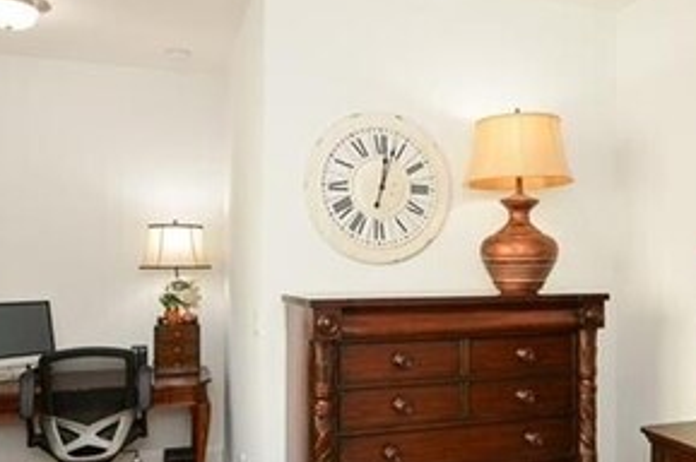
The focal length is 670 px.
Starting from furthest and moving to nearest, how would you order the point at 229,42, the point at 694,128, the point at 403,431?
the point at 229,42
the point at 694,128
the point at 403,431

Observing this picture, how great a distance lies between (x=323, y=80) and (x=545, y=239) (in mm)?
1104

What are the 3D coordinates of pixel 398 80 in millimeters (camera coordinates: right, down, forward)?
(233, -628, 2875)

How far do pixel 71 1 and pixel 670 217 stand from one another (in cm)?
290

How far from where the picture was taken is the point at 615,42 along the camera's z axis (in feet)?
10.4

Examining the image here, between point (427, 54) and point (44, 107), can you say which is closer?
point (427, 54)

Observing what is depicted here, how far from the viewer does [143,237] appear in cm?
434

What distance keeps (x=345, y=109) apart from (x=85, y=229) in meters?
2.22

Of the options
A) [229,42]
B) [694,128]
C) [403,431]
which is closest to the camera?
[403,431]

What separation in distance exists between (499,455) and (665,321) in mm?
1041

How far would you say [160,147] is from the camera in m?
4.42

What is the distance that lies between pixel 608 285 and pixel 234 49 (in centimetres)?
238

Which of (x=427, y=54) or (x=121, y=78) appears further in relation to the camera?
(x=121, y=78)

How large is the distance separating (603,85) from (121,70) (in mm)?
2899

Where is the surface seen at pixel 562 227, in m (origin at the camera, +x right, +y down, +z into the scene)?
(1.02, -0.01, 3.03)

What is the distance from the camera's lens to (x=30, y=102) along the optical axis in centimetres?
426

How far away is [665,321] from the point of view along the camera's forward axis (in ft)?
9.09

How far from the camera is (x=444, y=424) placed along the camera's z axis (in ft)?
7.53

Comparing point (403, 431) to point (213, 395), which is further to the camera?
point (213, 395)

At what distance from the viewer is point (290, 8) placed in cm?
278

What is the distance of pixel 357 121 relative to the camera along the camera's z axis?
2.80m

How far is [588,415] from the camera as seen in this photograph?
7.90ft

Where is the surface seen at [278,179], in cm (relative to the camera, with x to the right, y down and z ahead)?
(-26, -20, 272)
